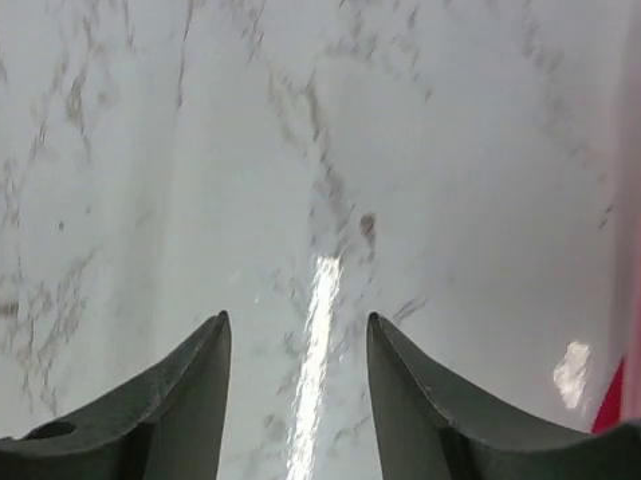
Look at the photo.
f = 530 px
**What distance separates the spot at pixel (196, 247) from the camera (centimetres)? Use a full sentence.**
The distance between the lens and the spot at pixel (196, 247) is 26.6 centimetres.

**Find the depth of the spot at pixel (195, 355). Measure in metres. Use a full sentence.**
The distance between the lens and the spot at pixel (195, 355) is 0.111 metres.

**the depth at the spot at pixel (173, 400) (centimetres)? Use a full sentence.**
The spot at pixel (173, 400) has a depth from the camera of 8.7 centimetres.

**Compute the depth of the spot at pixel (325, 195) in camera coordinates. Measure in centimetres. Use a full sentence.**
Looking through the camera, the spot at pixel (325, 195) is about 24.1 centimetres away.

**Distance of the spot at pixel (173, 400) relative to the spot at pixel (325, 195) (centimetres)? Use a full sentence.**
Going straight from the spot at pixel (325, 195) to the spot at pixel (173, 400) covers 16.3 centimetres.

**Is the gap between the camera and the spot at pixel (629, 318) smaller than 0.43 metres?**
Yep.

